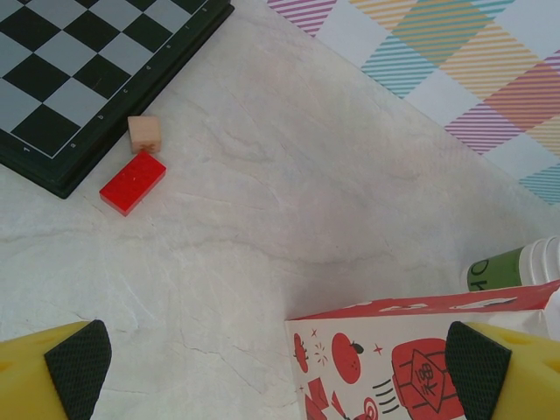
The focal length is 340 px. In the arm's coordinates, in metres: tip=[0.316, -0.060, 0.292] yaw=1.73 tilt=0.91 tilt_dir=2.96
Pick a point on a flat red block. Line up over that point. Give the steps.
Flat red block: at (131, 183)
Where the gripper would land: (163, 346)
Gap right in the picture ≈ -0.049 m
Gap up in the picture ≈ 0.153 m
Picture right, in the arm's axes = (cos(yaw), sin(yaw)) = (cos(1.73), sin(1.73)) = (-0.159, 0.987)
Picture up, in the arm's axes = (-sin(yaw), cos(yaw)) = (-0.987, -0.159)
Move = gap right × picture right + gap up × picture up = -0.049 × (-0.159, 0.987) + 0.153 × (-0.987, -0.159) = (-0.143, -0.073) m
Goal = tip + move = (0.316, -0.060) + (-0.143, -0.073) = (0.173, -0.133) m
Distance to move = √((-0.143)² + (-0.073)²) = 0.161 m
Lined up already (within 0.02 m)? 0.161 ≥ 0.02, so no
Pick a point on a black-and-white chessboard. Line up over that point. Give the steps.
Black-and-white chessboard: at (80, 62)
Where the gripper would land: (163, 346)
Gap right in the picture ≈ -0.116 m
Gap up in the picture ≈ 0.265 m
Picture right, in the arm's axes = (cos(yaw), sin(yaw)) = (cos(1.73), sin(1.73)) = (-0.159, 0.987)
Picture up, in the arm's axes = (-sin(yaw), cos(yaw)) = (-0.987, -0.159)
Move = gap right × picture right + gap up × picture up = -0.116 × (-0.159, 0.987) + 0.265 × (-0.987, -0.159) = (-0.243, -0.157) m
Goal = tip + move = (0.316, -0.060) + (-0.243, -0.157) = (0.073, -0.217) m
Distance to move = √((-0.243)² + (-0.157)²) = 0.289 m
Lined up already (within 0.02 m)? 0.289 ≥ 0.02, so no
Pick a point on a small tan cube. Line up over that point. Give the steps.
Small tan cube: at (144, 134)
Where the gripper would land: (163, 346)
Gap right in the picture ≈ -0.044 m
Gap up in the picture ≈ 0.204 m
Picture right, in the arm's axes = (cos(yaw), sin(yaw)) = (cos(1.73), sin(1.73)) = (-0.159, 0.987)
Picture up, in the arm's axes = (-sin(yaw), cos(yaw)) = (-0.987, -0.159)
Move = gap right × picture right + gap up × picture up = -0.044 × (-0.159, 0.987) + 0.204 × (-0.987, -0.159) = (-0.194, -0.076) m
Goal = tip + move = (0.316, -0.060) + (-0.194, -0.076) = (0.122, -0.136) m
Distance to move = √((-0.194)² + (-0.076)²) = 0.208 m
Lined up already (within 0.02 m)? 0.208 ≥ 0.02, so no
